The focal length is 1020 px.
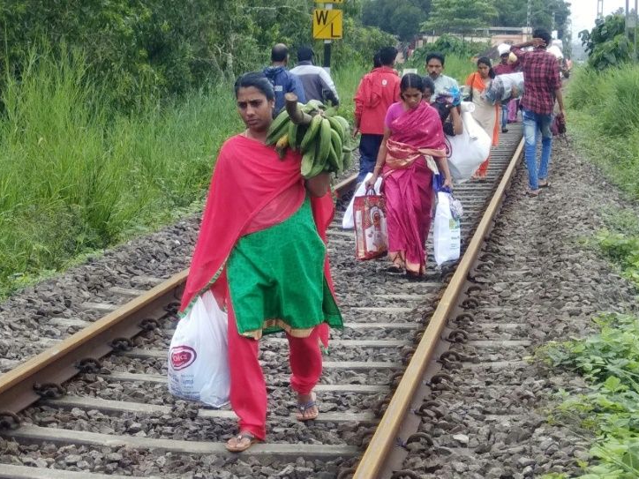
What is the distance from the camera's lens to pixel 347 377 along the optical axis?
19.1 feet

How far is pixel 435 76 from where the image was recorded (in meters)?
11.3

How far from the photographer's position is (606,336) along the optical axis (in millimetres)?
5617

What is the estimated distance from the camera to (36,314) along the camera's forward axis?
22.6ft

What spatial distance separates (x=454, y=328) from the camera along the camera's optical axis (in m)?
6.50

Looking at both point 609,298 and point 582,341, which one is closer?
point 582,341

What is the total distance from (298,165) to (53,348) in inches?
77.6

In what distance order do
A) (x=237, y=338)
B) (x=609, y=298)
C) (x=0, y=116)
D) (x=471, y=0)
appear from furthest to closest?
(x=471, y=0)
(x=0, y=116)
(x=609, y=298)
(x=237, y=338)

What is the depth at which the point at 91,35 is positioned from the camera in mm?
14493

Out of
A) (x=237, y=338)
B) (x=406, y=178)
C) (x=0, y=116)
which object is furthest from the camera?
(x=0, y=116)

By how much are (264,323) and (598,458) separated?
5.10 feet

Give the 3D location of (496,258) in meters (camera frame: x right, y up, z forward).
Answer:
(1.55, -0.17, 9.00)

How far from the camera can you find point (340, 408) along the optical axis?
524cm

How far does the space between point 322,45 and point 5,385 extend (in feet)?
73.1

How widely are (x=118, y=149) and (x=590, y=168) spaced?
7816mm

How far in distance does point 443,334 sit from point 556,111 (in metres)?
8.95

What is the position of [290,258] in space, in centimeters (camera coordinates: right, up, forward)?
(-13, -8, 456)

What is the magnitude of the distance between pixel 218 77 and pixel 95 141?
31.7 feet

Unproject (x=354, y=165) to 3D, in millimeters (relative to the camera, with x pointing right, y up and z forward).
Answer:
(556, 1183, 16342)

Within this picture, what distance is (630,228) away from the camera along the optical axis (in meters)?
10.3

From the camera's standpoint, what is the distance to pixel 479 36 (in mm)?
75282

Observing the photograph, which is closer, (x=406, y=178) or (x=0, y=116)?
(x=406, y=178)

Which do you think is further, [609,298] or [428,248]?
[428,248]
